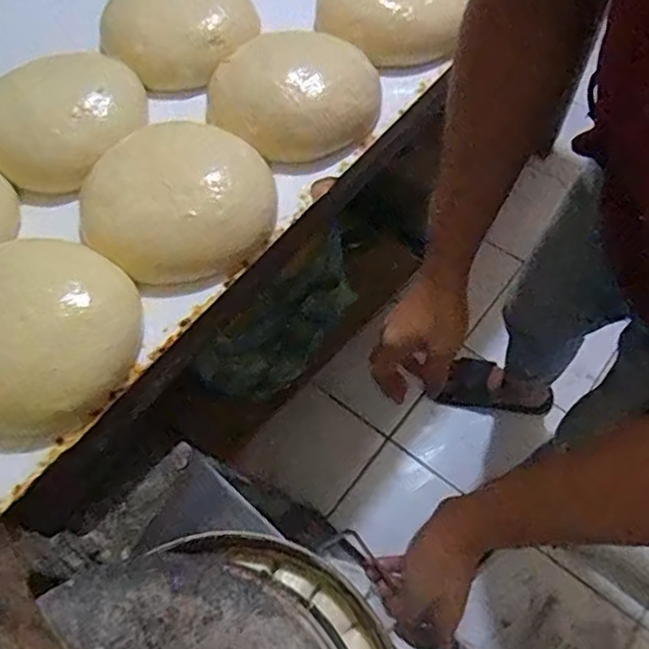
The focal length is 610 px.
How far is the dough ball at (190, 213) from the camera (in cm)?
67.6
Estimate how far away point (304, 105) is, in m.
0.71
